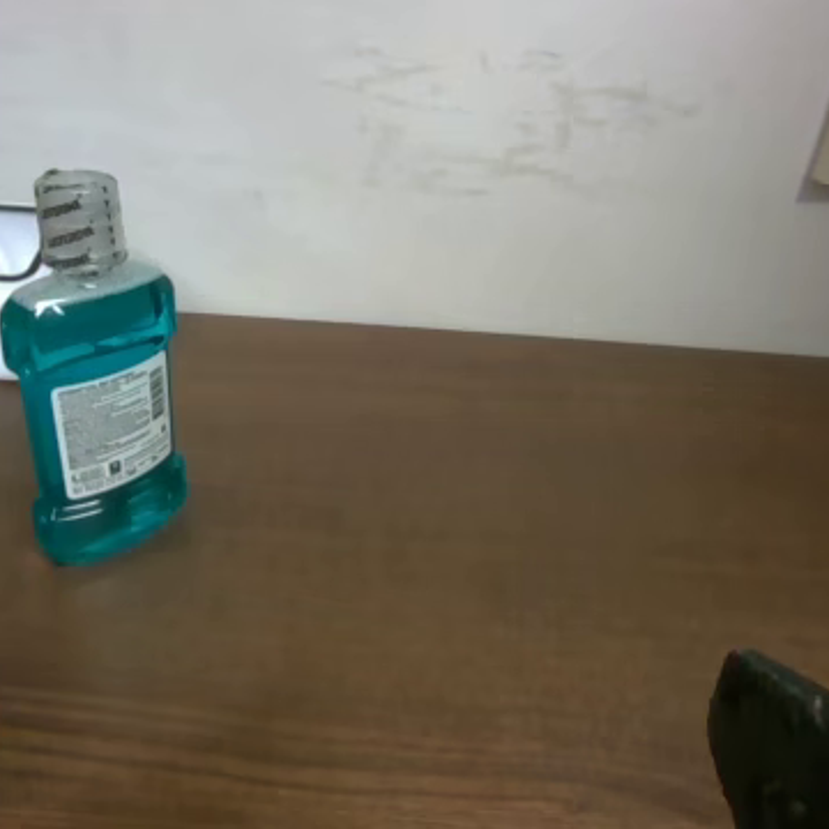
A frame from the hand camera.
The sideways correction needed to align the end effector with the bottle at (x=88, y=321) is 10.6 cm to the left.
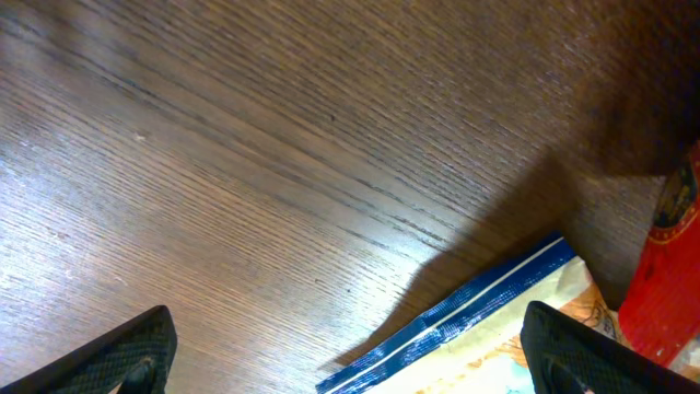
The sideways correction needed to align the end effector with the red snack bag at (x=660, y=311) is 7.9 cm to the right.
